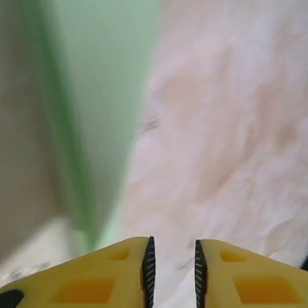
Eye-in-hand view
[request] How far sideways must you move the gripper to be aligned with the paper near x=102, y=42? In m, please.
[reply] Left: 0.020m.
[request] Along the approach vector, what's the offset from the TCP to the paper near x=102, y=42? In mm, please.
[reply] 28mm.
